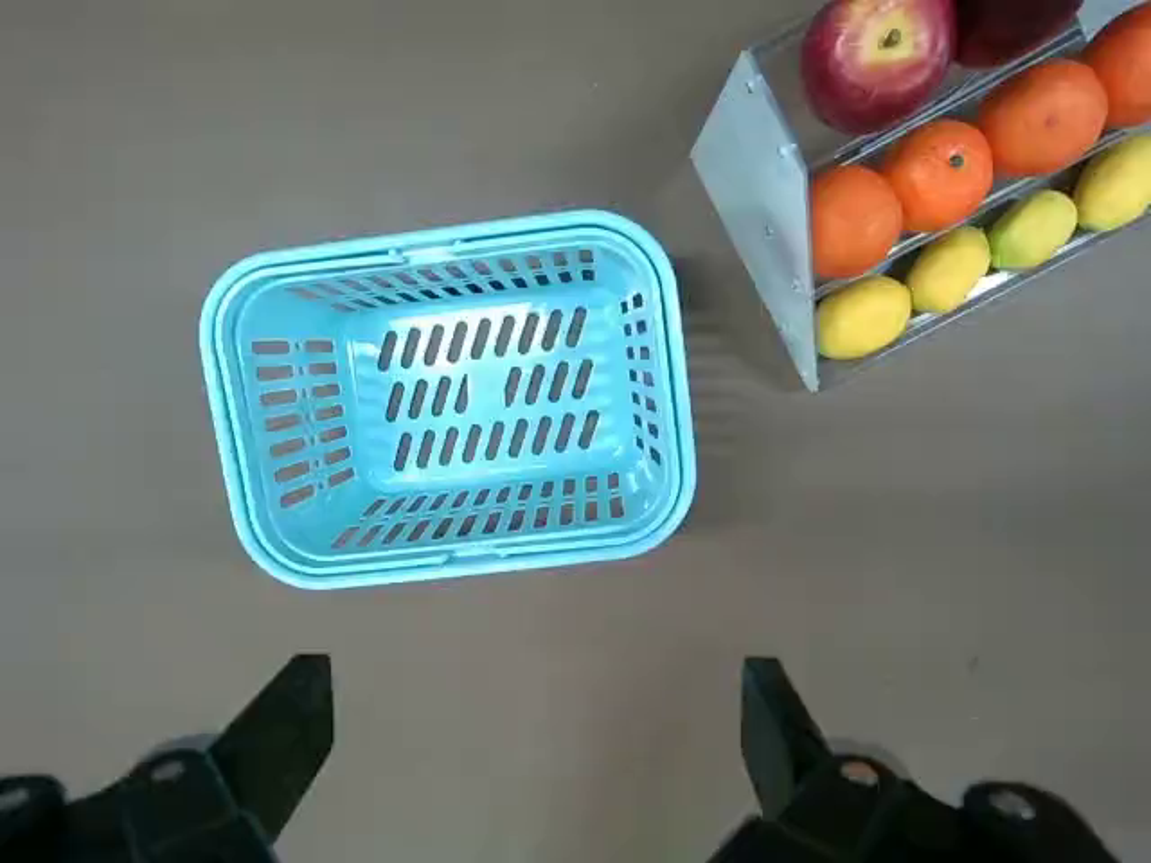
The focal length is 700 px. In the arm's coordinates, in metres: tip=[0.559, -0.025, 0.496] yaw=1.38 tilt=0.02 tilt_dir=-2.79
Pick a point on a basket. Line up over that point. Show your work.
Basket: pixel (452, 241)
Where the gripper would land: (585, 440)
Error right in the picture ≈ -0.083 m
Error up in the picture ≈ 0.149 m
Picture right, in the arm's axes = (cos(yaw), sin(yaw)) = (cos(1.38), sin(1.38)) = (0.190, 0.982)
Picture up, in the arm's axes = (-sin(yaw), cos(yaw)) = (-0.982, 0.190)
Move = error right · picture right + error up · picture up = -0.083 · (0.190, 0.982) + 0.149 · (-0.982, 0.190) = (-0.162, -0.053) m
Goal = tip + move = (0.559, -0.025) + (-0.162, -0.053) = (0.397, -0.078) m
Distance to move = √((-0.162)² + (-0.053)²) = 0.170 m
Lined up already (within 0.02 m)? 0.170 ≥ 0.02, so no
